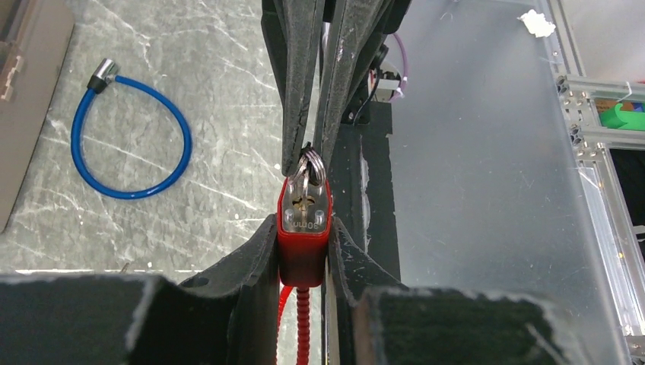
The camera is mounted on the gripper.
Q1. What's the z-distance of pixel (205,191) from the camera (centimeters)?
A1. 53 centimeters

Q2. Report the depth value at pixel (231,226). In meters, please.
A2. 0.52 meters

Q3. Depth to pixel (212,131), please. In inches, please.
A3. 22 inches

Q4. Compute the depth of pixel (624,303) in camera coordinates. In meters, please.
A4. 0.57 meters

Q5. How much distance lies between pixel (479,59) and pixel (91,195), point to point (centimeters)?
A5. 77 centimeters

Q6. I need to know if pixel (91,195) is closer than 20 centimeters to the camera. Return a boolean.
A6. False

